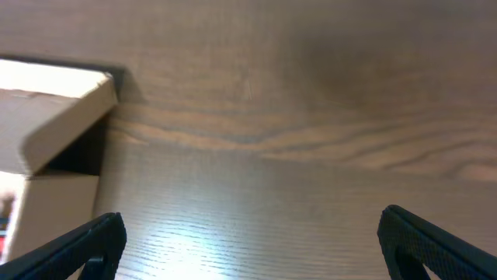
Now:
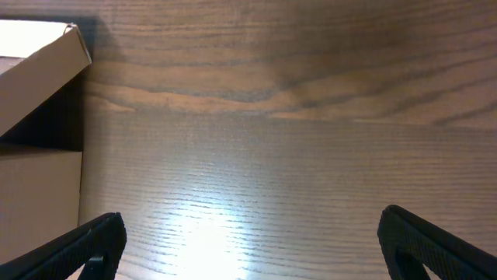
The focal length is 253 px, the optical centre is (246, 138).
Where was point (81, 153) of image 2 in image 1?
[98, 177]
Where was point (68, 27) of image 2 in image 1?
[105, 76]
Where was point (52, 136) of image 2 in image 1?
[73, 161]
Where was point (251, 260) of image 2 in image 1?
[238, 275]
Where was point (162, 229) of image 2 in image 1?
[163, 246]
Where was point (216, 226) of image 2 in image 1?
[210, 245]
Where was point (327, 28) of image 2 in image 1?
[305, 92]
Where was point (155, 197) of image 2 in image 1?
[160, 219]
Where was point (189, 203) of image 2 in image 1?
[189, 224]
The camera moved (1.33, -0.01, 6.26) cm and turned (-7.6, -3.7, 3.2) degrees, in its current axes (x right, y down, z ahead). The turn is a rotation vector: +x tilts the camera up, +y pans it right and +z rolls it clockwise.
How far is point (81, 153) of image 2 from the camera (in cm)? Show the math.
Same point in image 1: (98, 177)
Lens distortion: small
With the camera's turn undone = (98, 177) rotated by (7.6, 3.7, -3.2) degrees = (122, 150)
Disparity in x = 122 - 81 = 41 px
Pixels from centre = 122 - 246 = -124 px
Depth = (focal length · move right - pixels from centre · move ahead) / disparity = (253 · 1.33 - (-124) · 6.26) / 41 = (336.49 - (-776.24)) / 41 = 1112.73 / 41 = 27.1 cm
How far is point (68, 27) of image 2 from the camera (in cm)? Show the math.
Same point in image 1: (105, 76)
Lens distortion: small
With the camera's turn undone = (105, 76) rotated by (7.6, 3.7, -3.2) degrees = (117, 50)
Disparity in x = 117 - 68 = 49 px
Pixels from centre = 117 - 246 = -129 px
Depth = (focal length · move right - pixels from centre · move ahead) / disparity = (253 · 1.33 - (-129) · 6.26) / 49 = (336.49 - (-807.54)) / 49 = 1144.03 / 49 = 23.3 cm
